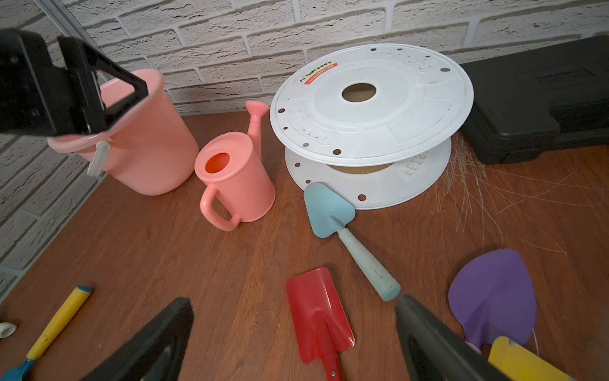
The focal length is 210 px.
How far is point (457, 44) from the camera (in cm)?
40.8
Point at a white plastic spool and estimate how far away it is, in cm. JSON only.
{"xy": [395, 108], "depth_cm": 30.8}
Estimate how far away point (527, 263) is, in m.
0.253
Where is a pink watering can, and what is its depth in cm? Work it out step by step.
Position in the image: (237, 178)
Edge pixels: (194, 170), (263, 164)
Size in the image = sqrt((263 - 194)**2 + (170 - 164)**2) = 69 px
True size ~ 10.1 cm
Depth = focal length * true size / size in the image = 210 * 10.1 / 69 = 30.7 cm
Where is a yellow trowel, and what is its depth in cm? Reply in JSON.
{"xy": [524, 362], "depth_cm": 19.8}
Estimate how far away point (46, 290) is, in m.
0.419
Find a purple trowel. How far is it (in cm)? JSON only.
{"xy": [494, 290], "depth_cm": 24.0}
